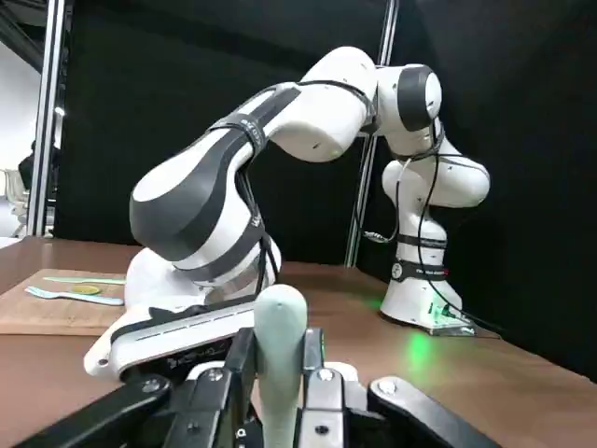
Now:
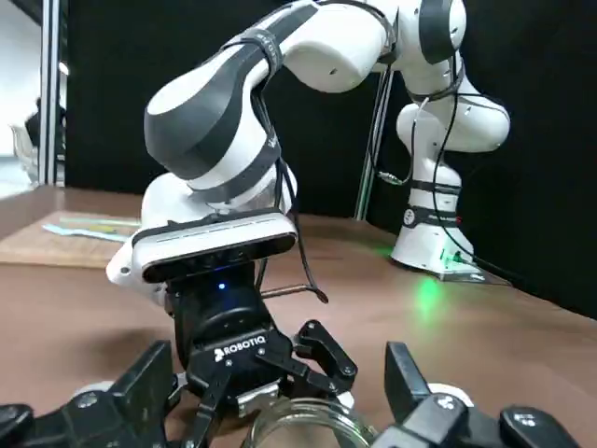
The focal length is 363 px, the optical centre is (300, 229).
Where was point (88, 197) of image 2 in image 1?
[76, 250]
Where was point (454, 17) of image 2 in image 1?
[430, 92]
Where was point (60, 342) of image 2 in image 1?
[31, 432]
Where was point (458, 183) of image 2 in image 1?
[444, 237]
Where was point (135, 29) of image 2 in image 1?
[131, 87]
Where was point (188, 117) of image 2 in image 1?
[172, 205]
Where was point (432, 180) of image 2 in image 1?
[417, 235]
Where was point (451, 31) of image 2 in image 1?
[428, 104]
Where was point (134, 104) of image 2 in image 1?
[127, 157]
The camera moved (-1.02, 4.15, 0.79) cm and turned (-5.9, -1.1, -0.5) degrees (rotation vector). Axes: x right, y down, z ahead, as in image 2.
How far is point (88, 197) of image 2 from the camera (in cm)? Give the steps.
In image 1: (76, 250)
Lens distortion: small
Corrected for the turn = (76, 250) rotated by (5.9, 1.1, 0.5) degrees = (86, 211)
Parallax in y = 211 - 197 = 14 px
Pixels from centre = 211 - 229 = -18 px
Depth = (focal length * move down - pixels from centre * move ahead) / parallax = (363 * 4.15 - (-18) * 0.79) / 14 = (1506.45 - (-14.22)) / 14 = 1520.67 / 14 = 108.6 cm
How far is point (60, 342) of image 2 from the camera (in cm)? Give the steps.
In image 1: (31, 432)
Lens distortion: small
Corrected for the turn = (31, 432) rotated by (5.9, 1.1, 0.5) degrees = (53, 381)
Parallax in y = 381 - 342 = 39 px
Pixels from centre = 381 - 229 = 152 px
Depth = (focal length * move down - pixels from centre * move ahead) / parallax = (363 * 4.15 - 152 * 0.79) / 39 = (1506.45 - 120.08) / 39 = 1386.37 / 39 = 35.5 cm
